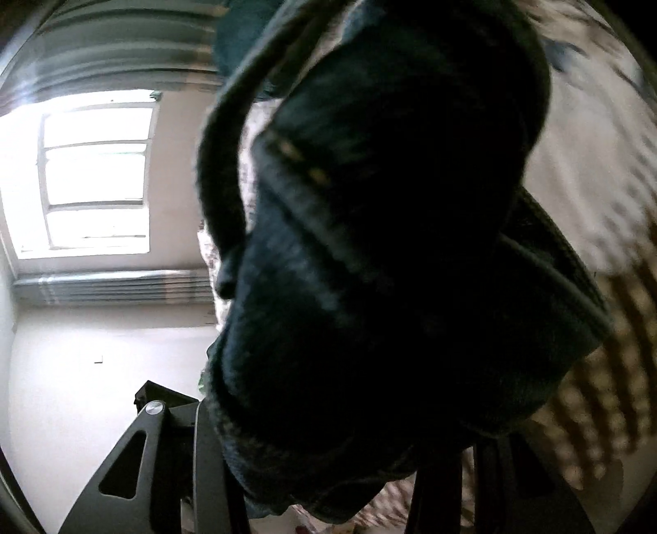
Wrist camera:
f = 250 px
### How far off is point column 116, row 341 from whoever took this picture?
5.4 feet

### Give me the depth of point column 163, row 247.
6.3 feet

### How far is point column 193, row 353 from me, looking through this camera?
6.6 feet

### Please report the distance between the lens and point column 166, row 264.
6.6 feet

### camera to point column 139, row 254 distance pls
5.9 feet

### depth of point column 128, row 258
5.7 feet

